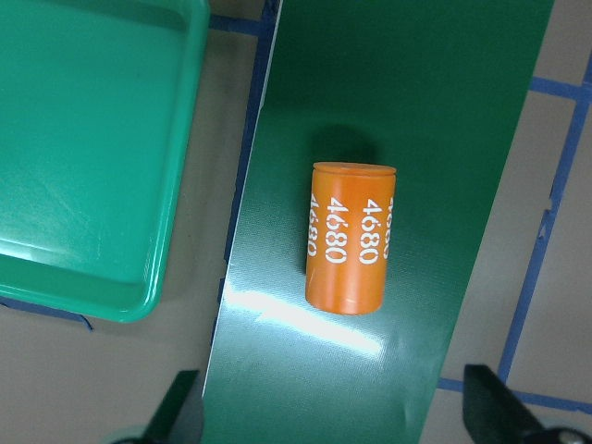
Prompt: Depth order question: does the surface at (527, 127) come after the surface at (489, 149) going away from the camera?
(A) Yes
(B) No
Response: A

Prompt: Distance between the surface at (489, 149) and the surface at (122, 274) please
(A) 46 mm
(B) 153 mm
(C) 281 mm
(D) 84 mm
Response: C

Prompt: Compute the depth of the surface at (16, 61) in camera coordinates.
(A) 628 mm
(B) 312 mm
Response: B

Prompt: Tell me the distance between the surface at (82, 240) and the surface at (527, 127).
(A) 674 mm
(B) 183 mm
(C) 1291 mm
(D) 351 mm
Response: D

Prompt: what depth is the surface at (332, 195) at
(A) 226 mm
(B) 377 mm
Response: A

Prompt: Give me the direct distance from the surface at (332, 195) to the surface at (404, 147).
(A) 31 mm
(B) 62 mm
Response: B

